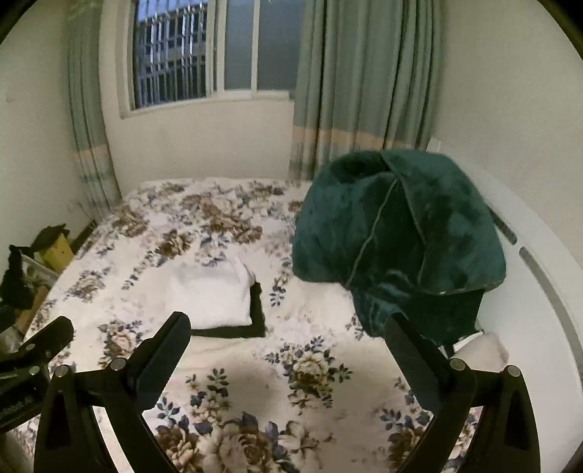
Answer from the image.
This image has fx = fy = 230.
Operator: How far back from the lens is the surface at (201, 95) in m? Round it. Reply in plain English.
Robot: Maybe 1.4 m.
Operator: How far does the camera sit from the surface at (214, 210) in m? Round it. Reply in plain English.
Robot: I'd estimate 1.1 m.
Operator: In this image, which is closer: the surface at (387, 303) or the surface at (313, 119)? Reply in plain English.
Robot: It looks like the surface at (387, 303) is nearer.
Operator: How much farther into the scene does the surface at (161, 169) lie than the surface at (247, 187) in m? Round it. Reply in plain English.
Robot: Just about 0.2 m.
